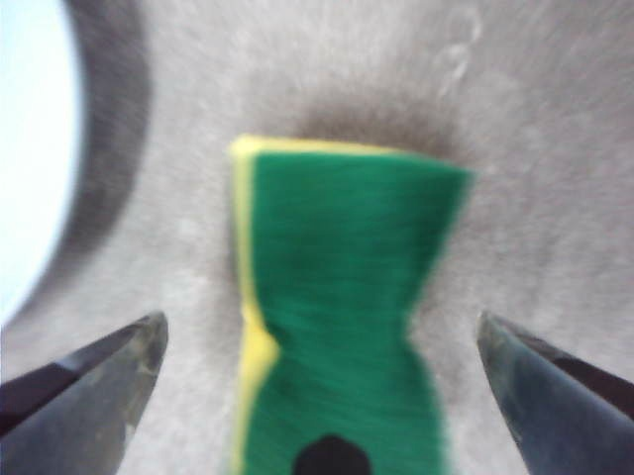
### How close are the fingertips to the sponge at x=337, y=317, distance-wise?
Approximately 0.4 cm

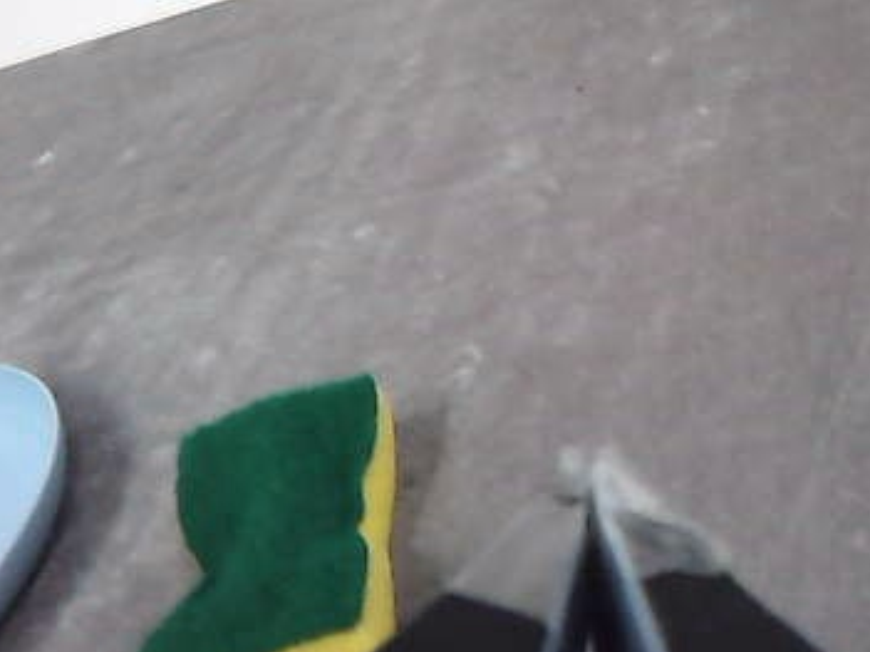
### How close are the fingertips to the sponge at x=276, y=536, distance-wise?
Approximately 19.9 cm

